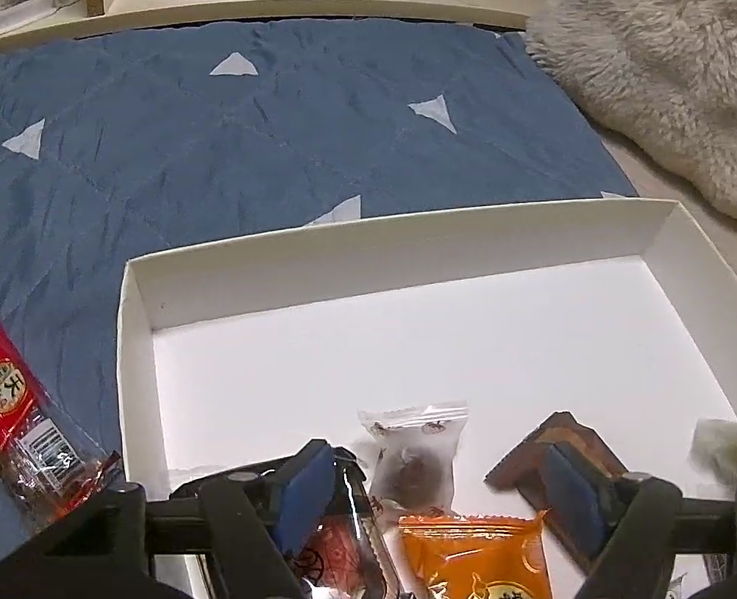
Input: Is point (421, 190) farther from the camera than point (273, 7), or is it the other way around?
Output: point (273, 7)
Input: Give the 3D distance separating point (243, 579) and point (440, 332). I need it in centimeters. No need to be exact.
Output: 22
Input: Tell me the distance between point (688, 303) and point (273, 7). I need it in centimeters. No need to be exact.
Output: 42
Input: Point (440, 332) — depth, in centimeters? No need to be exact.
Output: 28
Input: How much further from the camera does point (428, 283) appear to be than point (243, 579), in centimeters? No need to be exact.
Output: 23
